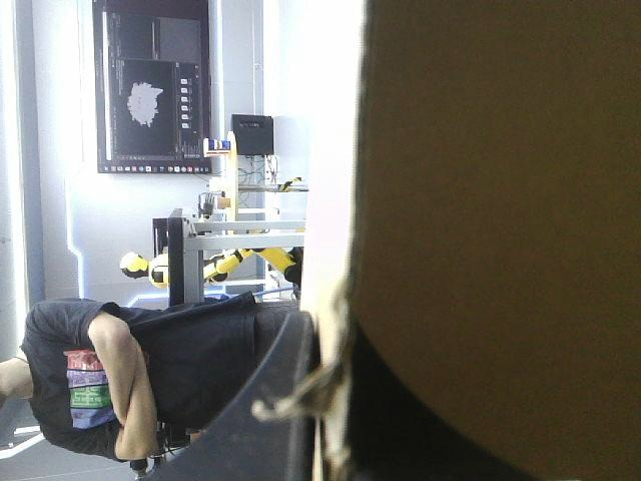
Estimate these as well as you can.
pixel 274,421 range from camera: 7.3 centimetres
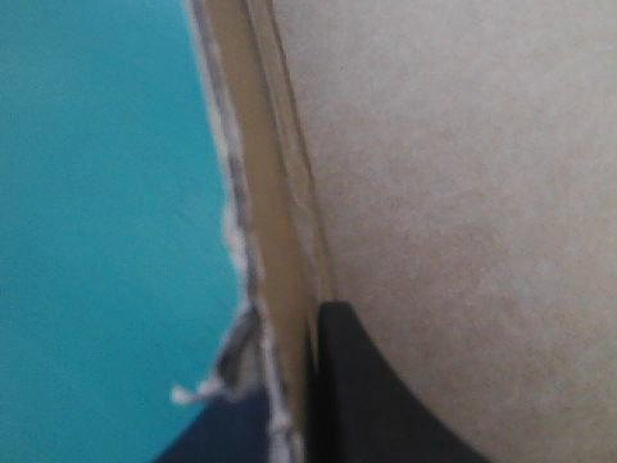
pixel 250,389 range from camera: 8.8 centimetres
